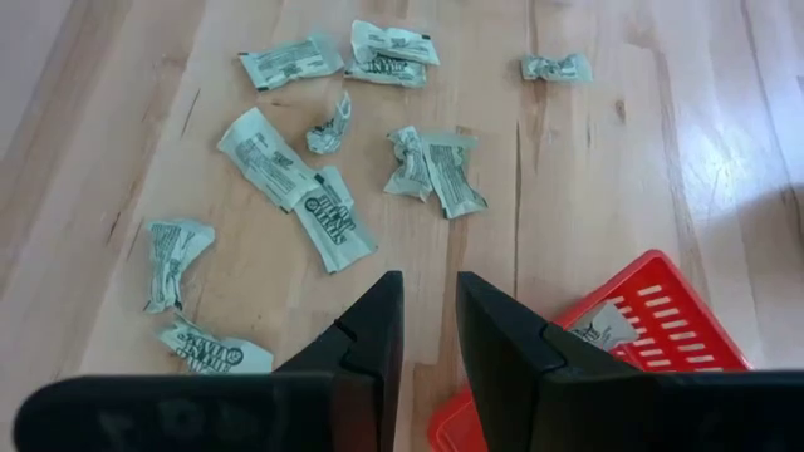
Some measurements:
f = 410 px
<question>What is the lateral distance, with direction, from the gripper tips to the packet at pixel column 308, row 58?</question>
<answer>left: 7.1 cm</answer>
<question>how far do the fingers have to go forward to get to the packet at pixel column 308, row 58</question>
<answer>19.4 cm</answer>
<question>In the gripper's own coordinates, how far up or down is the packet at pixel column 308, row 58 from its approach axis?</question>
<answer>up: 6.3 cm</answer>
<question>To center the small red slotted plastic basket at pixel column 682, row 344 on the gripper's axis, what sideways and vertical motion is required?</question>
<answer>right: 14.0 cm, then down: 8.1 cm</answer>
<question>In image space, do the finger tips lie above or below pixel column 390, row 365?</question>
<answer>above</answer>
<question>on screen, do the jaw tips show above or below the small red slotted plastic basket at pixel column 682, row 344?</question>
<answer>above</answer>
